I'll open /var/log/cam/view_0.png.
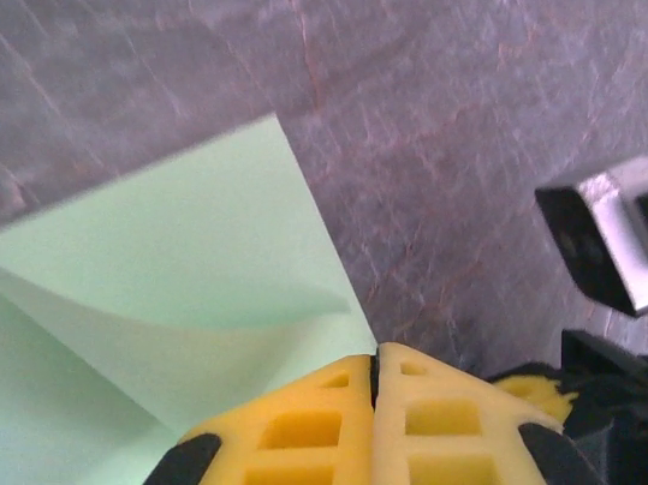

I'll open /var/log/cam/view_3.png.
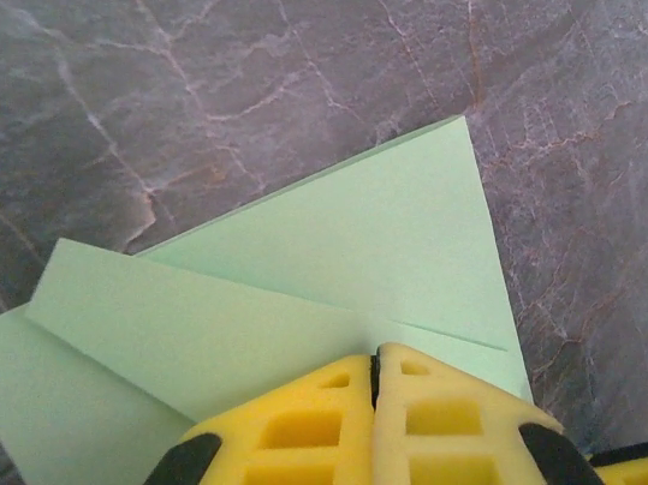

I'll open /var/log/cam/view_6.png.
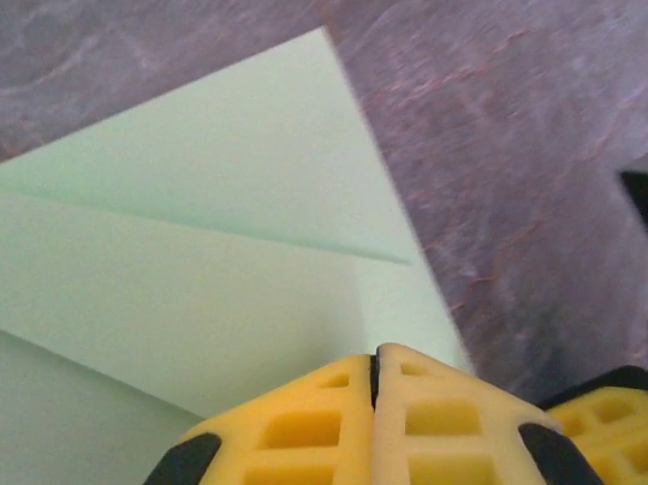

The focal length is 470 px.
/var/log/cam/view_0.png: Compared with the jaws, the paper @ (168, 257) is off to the left.
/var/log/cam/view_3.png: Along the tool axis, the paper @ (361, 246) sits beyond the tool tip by 10 mm.
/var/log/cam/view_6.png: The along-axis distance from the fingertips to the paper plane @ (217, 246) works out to 10 mm.
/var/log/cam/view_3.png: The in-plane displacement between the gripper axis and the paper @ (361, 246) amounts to 5 mm to the left and 23 mm up.
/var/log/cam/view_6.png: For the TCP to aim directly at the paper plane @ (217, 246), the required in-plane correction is 33 mm to the left and 23 mm up.
